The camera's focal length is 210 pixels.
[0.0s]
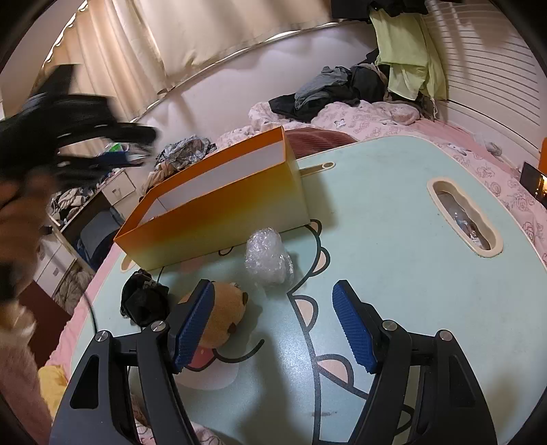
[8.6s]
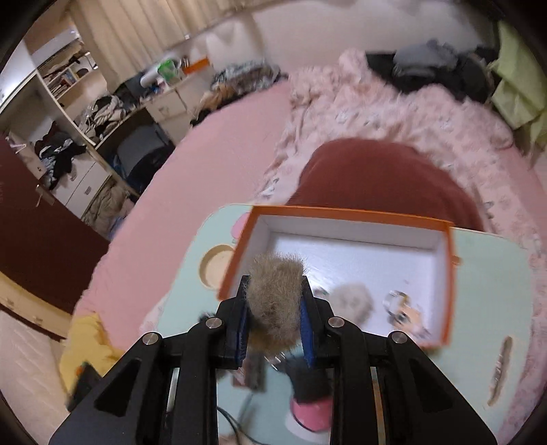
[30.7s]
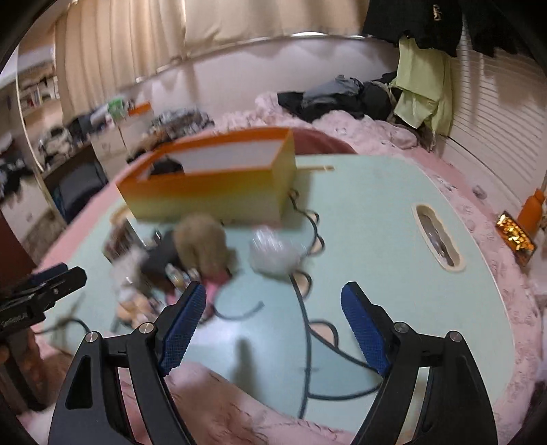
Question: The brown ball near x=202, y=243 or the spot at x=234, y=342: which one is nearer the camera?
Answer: spot at x=234, y=342

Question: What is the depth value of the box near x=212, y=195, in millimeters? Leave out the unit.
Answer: 210

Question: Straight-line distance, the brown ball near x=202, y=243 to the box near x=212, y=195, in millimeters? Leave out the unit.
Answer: 68

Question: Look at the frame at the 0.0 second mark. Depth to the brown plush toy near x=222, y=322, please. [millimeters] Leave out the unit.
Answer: 122

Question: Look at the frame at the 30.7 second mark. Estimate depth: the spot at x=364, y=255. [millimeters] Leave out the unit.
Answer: 175

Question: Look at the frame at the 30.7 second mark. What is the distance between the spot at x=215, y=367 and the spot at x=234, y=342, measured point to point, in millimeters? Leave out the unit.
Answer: 24

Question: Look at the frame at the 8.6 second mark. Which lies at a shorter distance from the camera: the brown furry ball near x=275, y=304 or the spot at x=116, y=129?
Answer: brown furry ball near x=275, y=304

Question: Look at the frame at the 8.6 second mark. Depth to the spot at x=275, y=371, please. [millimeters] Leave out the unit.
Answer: 206

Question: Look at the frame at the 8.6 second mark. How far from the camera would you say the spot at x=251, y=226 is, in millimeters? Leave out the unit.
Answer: 260

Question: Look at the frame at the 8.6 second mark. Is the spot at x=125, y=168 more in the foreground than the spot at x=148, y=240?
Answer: No

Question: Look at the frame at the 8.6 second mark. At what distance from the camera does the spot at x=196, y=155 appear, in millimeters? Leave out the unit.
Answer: 864

